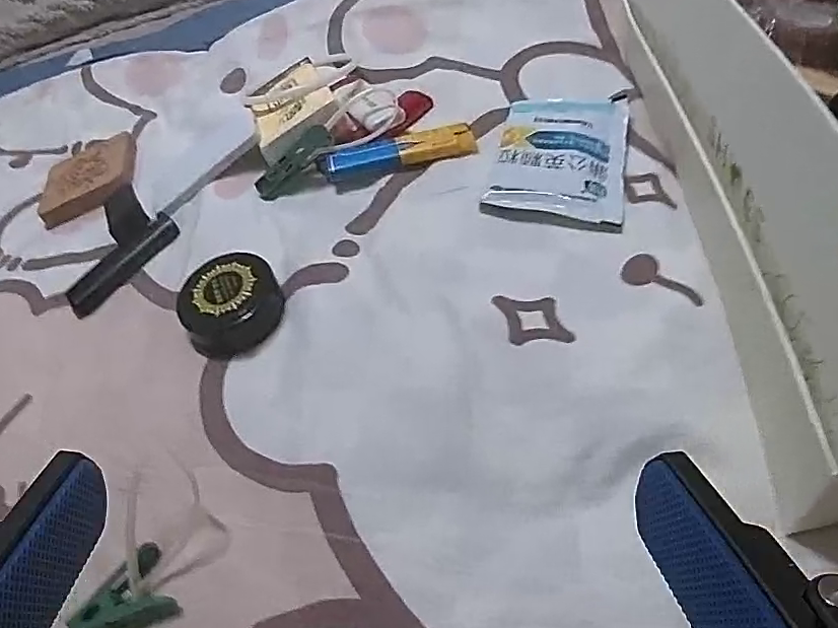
Which way the round tin at pixel 231,302 moves to reach the white cardboard box at pixel 825,228, left or right in the image: right.
the round tin at pixel 231,302 is the destination; in depth from the camera, the white cardboard box at pixel 825,228 goes farther
